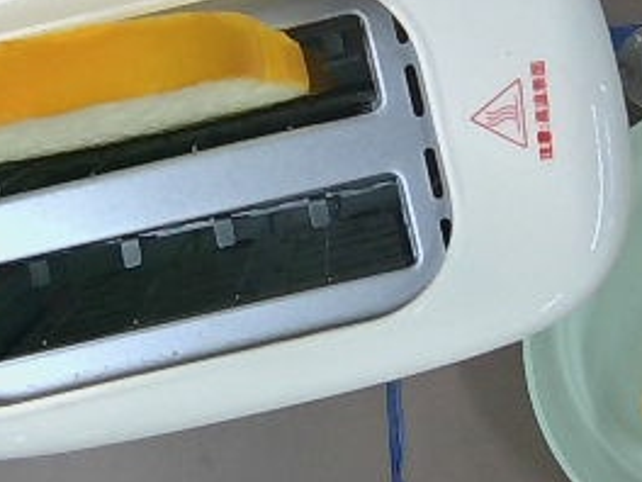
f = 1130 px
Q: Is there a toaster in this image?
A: Yep.
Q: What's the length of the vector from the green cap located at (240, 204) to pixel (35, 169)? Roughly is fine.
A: Not in this picture.
